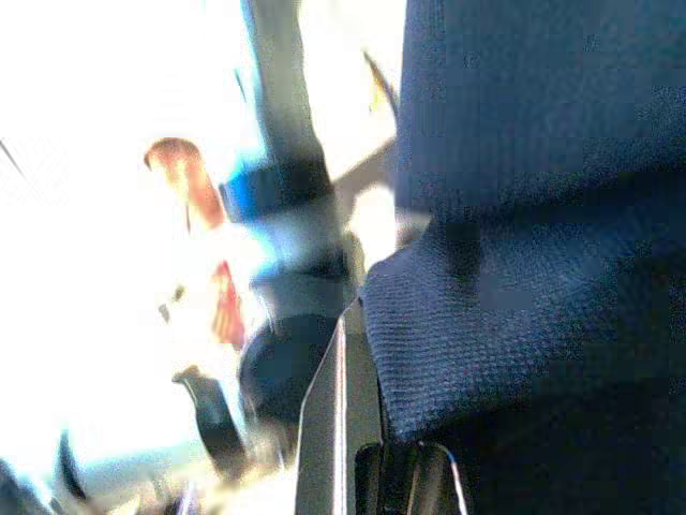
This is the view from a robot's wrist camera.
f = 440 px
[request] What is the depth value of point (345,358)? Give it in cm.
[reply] 7.6
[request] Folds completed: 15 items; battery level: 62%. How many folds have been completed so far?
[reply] 15 items have been folded so far.
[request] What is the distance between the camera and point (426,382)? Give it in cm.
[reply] 6.1
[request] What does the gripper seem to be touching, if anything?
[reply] Dark blue fabric.
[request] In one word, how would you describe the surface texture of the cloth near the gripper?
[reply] Ribbed
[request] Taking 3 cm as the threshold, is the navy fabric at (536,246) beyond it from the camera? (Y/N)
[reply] Y
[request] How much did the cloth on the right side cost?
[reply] Can't tell from a photo.
